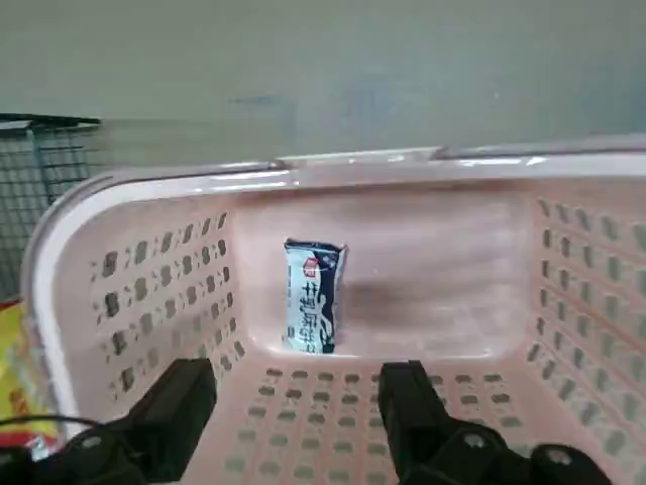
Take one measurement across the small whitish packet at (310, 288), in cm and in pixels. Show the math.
Real size ≈ 8.9 cm
Edge pixels: (304, 351), (316, 242)
Size in pixels = √((316 − 304)² + (351 − 242)²) = 110 px
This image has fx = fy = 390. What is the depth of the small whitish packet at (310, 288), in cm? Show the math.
Distance = focal length × real size ÷ size in pixels = 390 × 8.9 ÷ 110 = 31.6 cm
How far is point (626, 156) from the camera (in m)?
0.123
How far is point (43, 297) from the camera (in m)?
0.165
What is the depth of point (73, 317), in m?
0.176
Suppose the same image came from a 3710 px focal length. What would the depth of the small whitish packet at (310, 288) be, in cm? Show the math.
Distance = focal length × real size ÷ size in pixels = 3710 × 8.9 ÷ 110 = 300.2 cm
